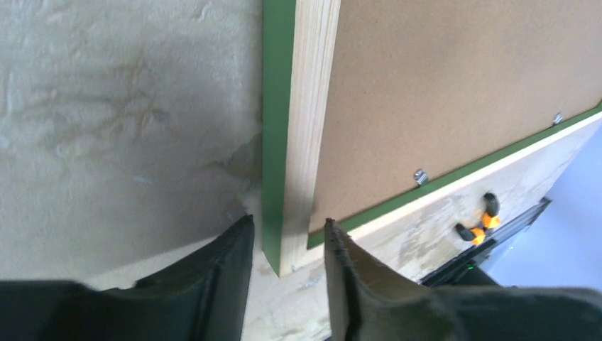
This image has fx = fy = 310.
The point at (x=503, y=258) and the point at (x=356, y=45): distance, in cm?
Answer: 83.3 cm
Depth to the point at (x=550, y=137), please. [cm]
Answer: 29.3 cm
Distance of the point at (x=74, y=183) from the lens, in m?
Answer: 0.094 m
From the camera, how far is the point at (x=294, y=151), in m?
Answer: 0.112 m
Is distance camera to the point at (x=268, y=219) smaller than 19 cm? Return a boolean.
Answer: true
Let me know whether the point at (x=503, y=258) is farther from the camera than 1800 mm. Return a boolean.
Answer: false
